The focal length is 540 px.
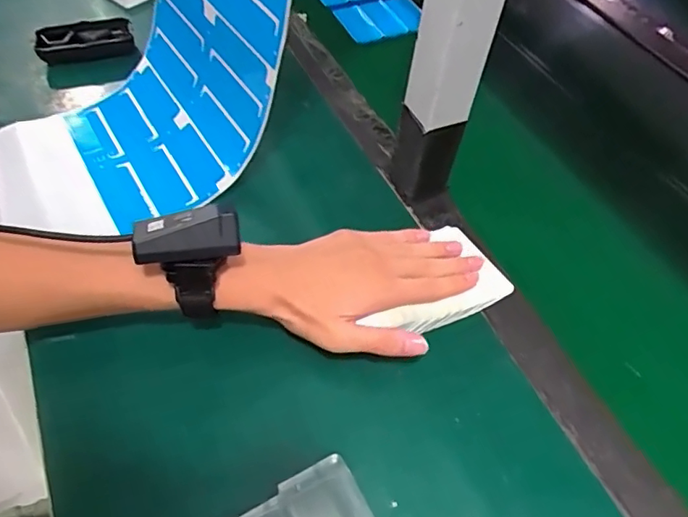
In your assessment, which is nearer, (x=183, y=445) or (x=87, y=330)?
(x=183, y=445)

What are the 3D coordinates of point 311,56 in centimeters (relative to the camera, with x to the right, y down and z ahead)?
(-3.7, -23.3, 63.0)

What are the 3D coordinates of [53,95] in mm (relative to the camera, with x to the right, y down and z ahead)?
(-306, -172, 569)

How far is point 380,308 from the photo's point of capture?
41.2 cm

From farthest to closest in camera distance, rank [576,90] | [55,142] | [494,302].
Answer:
[576,90]
[55,142]
[494,302]

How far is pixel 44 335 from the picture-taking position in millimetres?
411

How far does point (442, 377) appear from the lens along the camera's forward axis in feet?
1.345

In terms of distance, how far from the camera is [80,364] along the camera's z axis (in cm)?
40.4

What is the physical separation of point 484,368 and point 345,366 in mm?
107

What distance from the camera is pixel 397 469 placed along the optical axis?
14.69 inches

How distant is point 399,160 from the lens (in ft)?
1.634

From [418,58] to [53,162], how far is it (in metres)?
0.428

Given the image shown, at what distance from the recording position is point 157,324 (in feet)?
1.392

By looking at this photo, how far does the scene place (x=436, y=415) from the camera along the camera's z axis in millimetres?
395

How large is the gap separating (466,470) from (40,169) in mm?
552

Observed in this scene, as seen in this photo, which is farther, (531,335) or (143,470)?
(531,335)

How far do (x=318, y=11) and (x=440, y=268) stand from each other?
1.370 feet

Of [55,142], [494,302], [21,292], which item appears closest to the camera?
[21,292]

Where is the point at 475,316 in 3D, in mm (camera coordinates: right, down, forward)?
(108, 47, 445)

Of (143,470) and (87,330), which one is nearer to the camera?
(143,470)

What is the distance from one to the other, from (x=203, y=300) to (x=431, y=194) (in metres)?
0.247

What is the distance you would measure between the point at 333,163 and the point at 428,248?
0.609ft

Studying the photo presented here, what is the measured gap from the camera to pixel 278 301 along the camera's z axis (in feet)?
1.285
